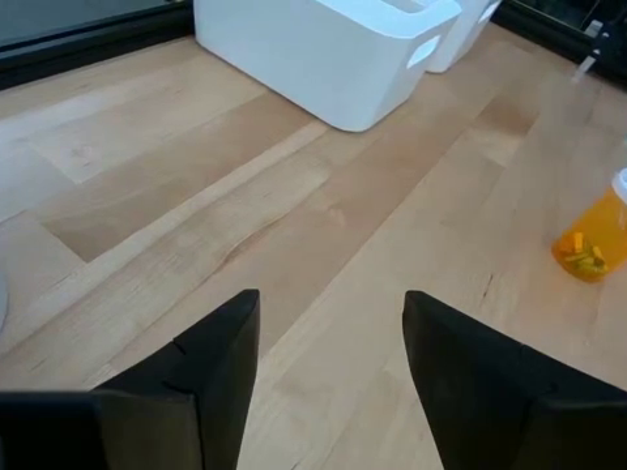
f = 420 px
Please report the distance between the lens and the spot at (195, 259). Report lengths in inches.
Seen from the camera, the spot at (195, 259) lies at a depth of 8.4in.
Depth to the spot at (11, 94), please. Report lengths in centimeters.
In this image, the depth of the spot at (11, 94) is roughly 25.7cm.
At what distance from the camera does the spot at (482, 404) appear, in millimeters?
The range from the camera to the spot at (482, 404) is 70mm.
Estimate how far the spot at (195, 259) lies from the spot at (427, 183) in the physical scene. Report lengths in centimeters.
A straight line from the spot at (427, 183) to the spot at (195, 259) would be 18.1cm long.
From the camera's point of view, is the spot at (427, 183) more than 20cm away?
yes
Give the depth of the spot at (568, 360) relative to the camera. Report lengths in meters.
The range from the camera to the spot at (568, 360) is 0.238m.
